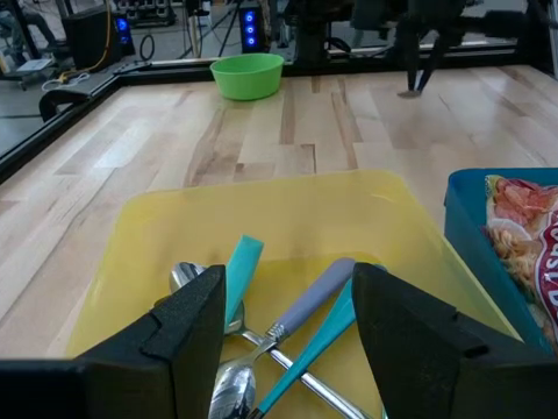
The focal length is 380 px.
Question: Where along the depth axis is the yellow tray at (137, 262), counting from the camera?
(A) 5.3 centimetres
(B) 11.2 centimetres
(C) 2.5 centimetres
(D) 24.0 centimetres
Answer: (D)

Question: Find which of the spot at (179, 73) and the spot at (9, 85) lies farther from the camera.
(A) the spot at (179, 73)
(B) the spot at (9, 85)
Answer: (B)

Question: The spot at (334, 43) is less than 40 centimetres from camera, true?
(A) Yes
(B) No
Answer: (B)

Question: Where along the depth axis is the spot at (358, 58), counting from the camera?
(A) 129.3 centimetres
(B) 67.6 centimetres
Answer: (B)

